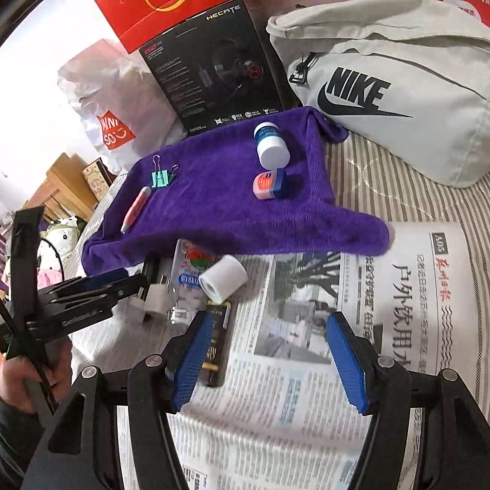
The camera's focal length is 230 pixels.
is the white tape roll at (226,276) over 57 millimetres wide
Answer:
no
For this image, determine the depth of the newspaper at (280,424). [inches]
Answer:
It's about 5.2 inches away.
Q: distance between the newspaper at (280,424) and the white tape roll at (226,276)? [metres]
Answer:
Roughly 0.122 metres in a straight line.
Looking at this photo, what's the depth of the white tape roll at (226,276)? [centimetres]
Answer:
It's roughly 18.3 centimetres from the lens.
